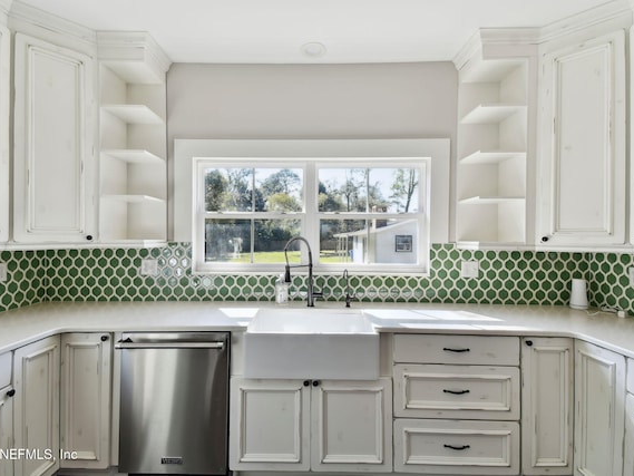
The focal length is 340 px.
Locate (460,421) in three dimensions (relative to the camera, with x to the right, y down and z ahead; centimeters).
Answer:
(74, 95, 179)

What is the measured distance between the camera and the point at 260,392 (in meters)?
1.77

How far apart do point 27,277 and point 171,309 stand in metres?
0.99

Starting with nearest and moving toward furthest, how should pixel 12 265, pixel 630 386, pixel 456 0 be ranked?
pixel 630 386 → pixel 456 0 → pixel 12 265

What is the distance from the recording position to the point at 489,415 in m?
1.78

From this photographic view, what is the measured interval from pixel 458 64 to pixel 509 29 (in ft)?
1.15

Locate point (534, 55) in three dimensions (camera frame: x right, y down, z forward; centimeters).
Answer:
(128, -108, 204)

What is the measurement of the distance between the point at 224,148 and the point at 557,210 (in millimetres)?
2108

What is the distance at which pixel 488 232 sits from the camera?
7.92ft

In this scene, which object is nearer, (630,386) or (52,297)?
(630,386)

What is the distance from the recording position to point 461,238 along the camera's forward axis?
2386mm

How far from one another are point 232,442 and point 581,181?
2347 millimetres

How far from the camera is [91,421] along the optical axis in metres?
1.78

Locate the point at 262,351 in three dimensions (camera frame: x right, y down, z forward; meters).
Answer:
(-0.28, 0.58, 1.73)

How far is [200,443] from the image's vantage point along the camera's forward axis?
178 centimetres

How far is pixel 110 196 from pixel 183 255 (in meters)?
0.59

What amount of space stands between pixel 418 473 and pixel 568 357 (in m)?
0.99

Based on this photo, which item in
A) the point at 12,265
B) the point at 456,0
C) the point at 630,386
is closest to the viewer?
the point at 630,386

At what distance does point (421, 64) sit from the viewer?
238cm

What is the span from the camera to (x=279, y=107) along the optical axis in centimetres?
240

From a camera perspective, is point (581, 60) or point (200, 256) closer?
point (581, 60)

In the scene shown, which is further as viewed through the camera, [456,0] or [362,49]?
[362,49]

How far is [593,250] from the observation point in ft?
6.22
